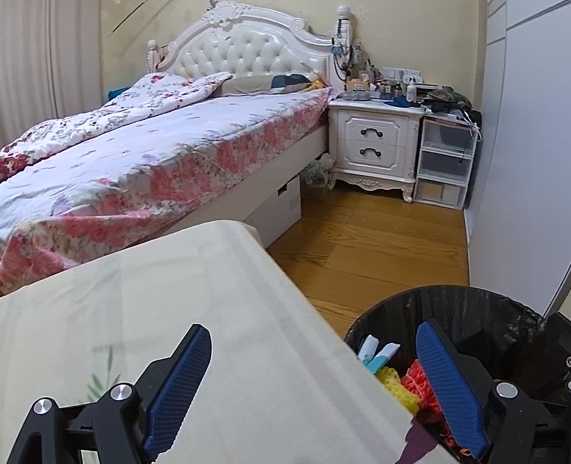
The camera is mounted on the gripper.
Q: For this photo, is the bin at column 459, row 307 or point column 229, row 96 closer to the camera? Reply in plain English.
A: The bin at column 459, row 307 is closer.
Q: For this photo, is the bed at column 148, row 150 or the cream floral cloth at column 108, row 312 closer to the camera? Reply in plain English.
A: The cream floral cloth is closer.
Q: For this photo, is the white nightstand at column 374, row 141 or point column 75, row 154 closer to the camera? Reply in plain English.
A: Point column 75, row 154 is closer.
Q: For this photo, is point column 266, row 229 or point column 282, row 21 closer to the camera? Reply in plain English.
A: Point column 266, row 229 is closer.
